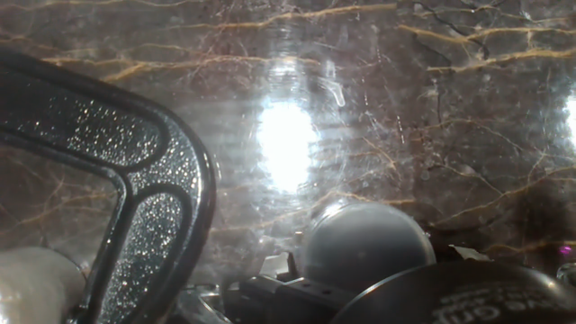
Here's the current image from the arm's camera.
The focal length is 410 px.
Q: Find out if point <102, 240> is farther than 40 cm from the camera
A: No.
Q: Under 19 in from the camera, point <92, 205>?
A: Yes.
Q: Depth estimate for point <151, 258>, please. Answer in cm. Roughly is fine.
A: 20 cm.
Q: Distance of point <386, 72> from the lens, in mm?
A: 219 mm.
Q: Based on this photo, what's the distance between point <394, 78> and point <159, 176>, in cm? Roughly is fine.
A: 13 cm.
